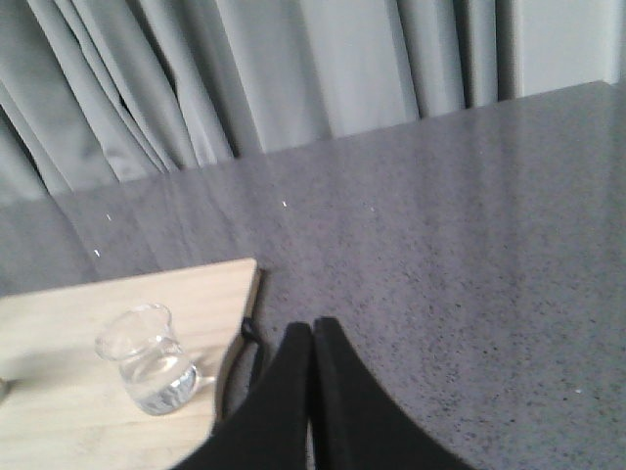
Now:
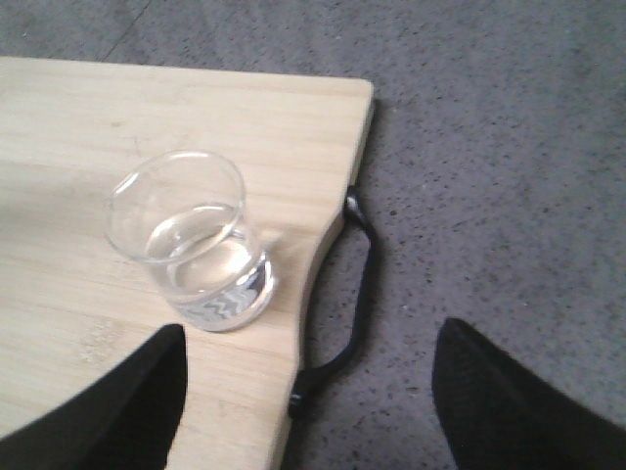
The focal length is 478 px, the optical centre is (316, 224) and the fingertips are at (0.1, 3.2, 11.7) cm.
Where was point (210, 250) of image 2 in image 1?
[159, 364]
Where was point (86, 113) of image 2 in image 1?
[70, 317]
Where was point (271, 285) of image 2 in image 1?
[198, 381]
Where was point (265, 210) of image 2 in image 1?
[191, 342]
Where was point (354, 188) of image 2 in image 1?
[249, 319]
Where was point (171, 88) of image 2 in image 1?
[127, 290]
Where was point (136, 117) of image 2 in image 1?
[104, 312]
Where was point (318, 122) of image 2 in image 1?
[223, 287]
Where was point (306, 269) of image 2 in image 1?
[219, 367]
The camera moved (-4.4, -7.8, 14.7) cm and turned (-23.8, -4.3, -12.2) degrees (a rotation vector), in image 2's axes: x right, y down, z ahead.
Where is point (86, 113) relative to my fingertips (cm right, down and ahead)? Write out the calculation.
Same point in image 1: (70, 317)
Lens distortion: small
Without the rotation = (70, 317) rotated by (23.8, 4.3, 12.2) degrees = (115, 66)
Disparity in y = 66 − 113 = -47 px
Pixels from centre = 66 − 224 = -158 px
Depth = (focal length × move down − pixels from centre × move ahead) ÷ disparity = (478 × (-7.8) − (-158) × 14.7) ÷ (-47) = (-3728.4 − (-2322.6)) ÷ (-47) = -1405.8 ÷ (-47) = 29.9 cm
Right of the camera ≈ -14.3 cm
Down from the camera ≈ -6.9 cm
Offset = (right, down, depth) − fingertips = (-14.3, -6.9, 29.9) − (0.1, 3.2, 11.7) = (-14.4, -10.1, 18.2) cm
Between the fingers? no
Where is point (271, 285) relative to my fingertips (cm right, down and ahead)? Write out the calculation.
Same point in image 1: (198, 381)
Lens distortion: small
Without the rotation = (198, 381) rotated by (23.8, 4.3, 12.2) degrees = (231, 154)
Disparity in y = 154 − 285 = -131 px
Pixels from centre = 154 − 224 = -70 px
Depth = (focal length × move down − pixels from centre × move ahead) ÷ disparity = (478 × (-7.8) − (-70) × 14.7) ÷ (-131) = (-3728.4 − (-1029)) ÷ (-131) = -2699.4 ÷ (-131) = 20.6 cm
Right of the camera = (x − centre x) × depth ÷ focal length = (271 − 316) × 20.6 ÷ 478 = -1.9 cm
Down from the camera = (y − centre y) × depth ÷ focal length = (285 − 224) × 20.6 ÷ 478 = 2.6 cm
Offset = (right, down, depth) − fingertips = (-1.9, 2.6, 20.6) − (0.1, 3.2, 11.7) = (-2.0, -0.6, 8.9) cm
Between the fingers? no
